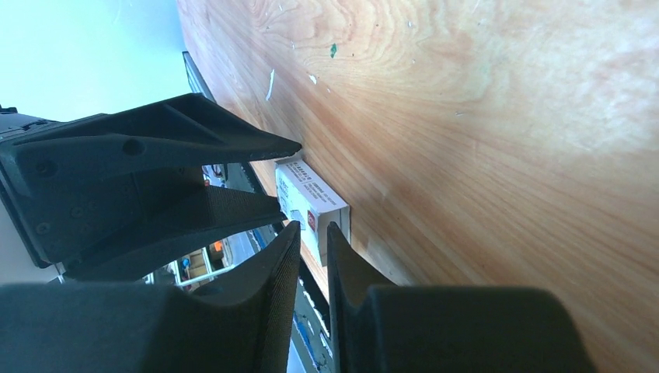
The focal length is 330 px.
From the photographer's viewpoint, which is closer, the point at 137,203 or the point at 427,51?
the point at 427,51

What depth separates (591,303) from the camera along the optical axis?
0.206 feet

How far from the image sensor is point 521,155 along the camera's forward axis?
6.9 centimetres

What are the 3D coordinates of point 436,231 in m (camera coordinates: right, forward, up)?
(0.033, 0.099, -0.014)

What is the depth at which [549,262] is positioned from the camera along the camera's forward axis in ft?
0.225

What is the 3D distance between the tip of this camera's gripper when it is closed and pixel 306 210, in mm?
12

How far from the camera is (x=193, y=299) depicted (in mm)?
41

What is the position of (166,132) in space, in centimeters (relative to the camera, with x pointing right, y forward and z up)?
(-9.0, 18.8, 2.9)

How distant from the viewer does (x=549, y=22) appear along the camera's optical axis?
0.058 metres

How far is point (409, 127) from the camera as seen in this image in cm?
9.9

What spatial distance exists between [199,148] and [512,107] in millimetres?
140

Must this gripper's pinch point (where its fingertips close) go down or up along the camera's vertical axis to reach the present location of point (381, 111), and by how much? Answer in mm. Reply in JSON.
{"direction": "up", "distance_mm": 43}

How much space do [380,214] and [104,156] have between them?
0.405 feet

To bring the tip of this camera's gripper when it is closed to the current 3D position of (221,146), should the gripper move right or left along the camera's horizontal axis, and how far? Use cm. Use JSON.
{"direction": "left", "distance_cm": 4.8}

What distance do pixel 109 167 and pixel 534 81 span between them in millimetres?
163

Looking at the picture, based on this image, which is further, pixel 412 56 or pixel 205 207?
pixel 205 207

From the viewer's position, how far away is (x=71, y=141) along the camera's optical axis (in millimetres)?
139

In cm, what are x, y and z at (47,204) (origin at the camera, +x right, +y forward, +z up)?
(-12.5, 14.8, -0.9)

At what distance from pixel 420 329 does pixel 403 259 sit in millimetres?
92

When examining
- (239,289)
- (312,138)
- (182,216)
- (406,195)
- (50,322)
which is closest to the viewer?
(50,322)

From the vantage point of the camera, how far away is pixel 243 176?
39.4 centimetres

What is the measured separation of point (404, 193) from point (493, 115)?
0.139 feet

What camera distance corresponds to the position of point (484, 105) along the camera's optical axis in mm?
74

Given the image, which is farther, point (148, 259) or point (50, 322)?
point (148, 259)

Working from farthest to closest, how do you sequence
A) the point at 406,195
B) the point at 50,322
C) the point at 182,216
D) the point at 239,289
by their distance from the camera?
the point at 182,216, the point at 406,195, the point at 239,289, the point at 50,322

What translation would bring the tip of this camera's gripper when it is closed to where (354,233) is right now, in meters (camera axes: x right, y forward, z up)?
(0.019, 0.003, -0.003)

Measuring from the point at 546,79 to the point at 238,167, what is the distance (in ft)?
1.237
